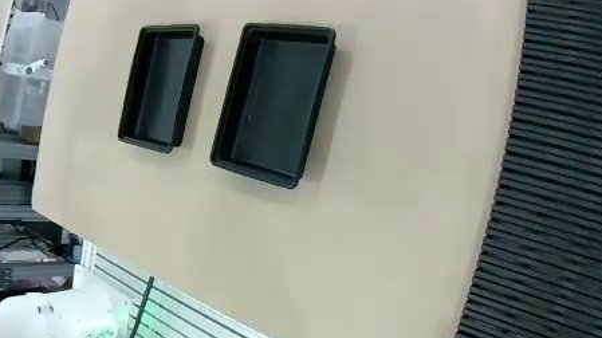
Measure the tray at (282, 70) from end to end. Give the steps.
True size: about 18.9 cm
Edges: (253, 177), (292, 26)
Apparent size = sqrt((292 - 253)^2 + (177 - 26)^2) = 156 px
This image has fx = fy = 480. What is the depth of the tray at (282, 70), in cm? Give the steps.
Depth = focal length * true size / apparent size = 480 * 18.9 / 156 = 58.2 cm
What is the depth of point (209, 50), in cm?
66.0
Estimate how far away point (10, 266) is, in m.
1.948
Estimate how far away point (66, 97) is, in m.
0.915
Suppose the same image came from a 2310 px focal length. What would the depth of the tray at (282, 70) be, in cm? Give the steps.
Depth = focal length * true size / apparent size = 2310 * 18.9 / 156 = 279.9 cm
